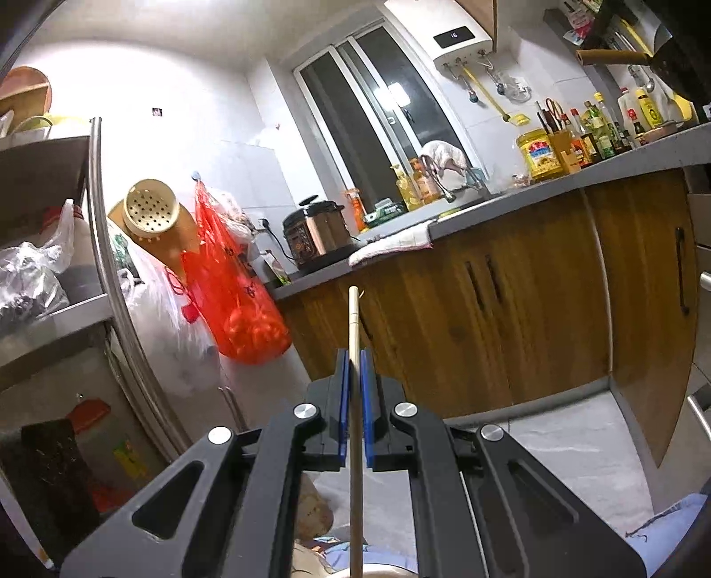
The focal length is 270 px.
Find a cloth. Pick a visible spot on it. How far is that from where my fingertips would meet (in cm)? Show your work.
Where the fingertips would meet: pixel (354, 367), depth ≈ 12.9 cm
Cloth: pixel (416, 237), depth ≈ 77.6 cm
Ahead = object depth - fingertip depth = 77.6 - 12.9 = 64.7 cm
Right of the fingertips ≈ 18.6 cm
Down from the fingertips ≈ -19.6 cm
Straight-line distance = √(ahead² + right² + down²) = √(64.7² + 18.6² + (-19.6)²) = 70.1 cm
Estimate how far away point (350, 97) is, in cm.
141.7
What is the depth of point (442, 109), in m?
1.249
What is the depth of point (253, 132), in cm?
129.7
